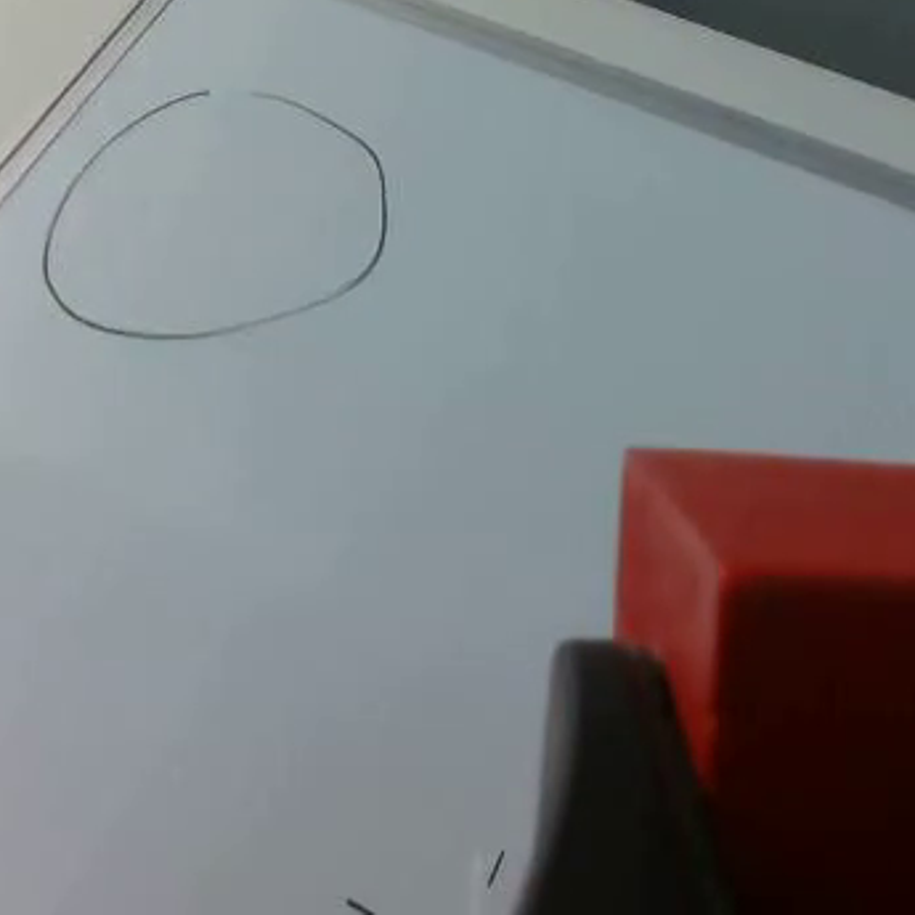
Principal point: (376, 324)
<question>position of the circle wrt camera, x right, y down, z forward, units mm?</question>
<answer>(-63, -43, 628)</answer>
